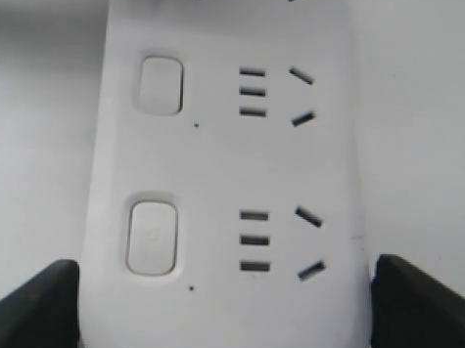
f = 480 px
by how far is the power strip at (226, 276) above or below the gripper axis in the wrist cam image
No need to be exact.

up by 0.01 meters

